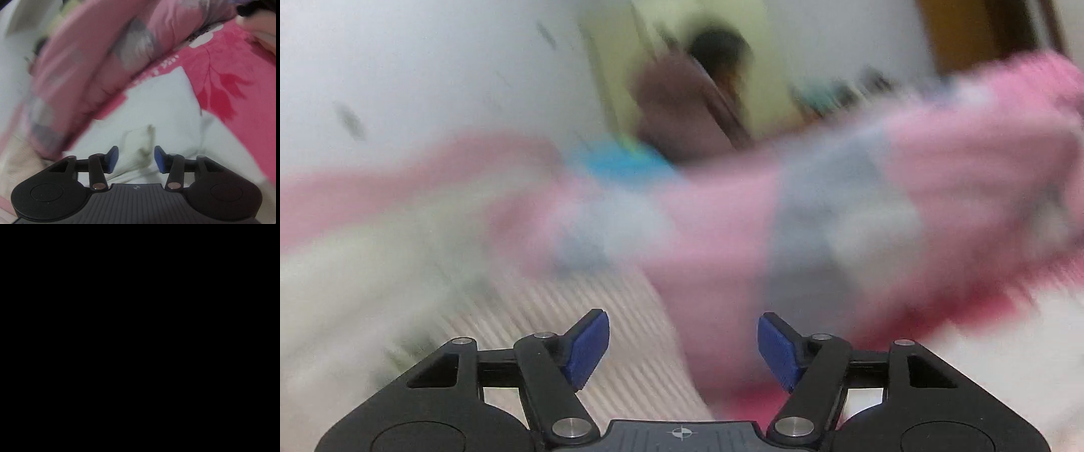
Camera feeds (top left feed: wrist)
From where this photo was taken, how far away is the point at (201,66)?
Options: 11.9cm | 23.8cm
23.8cm

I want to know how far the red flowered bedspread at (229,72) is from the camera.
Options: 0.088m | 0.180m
0.180m

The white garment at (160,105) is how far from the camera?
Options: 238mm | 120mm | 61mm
238mm

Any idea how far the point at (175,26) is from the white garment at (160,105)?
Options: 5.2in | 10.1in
10.1in

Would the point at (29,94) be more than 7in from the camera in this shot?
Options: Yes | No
Yes

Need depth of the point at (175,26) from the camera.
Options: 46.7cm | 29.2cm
29.2cm

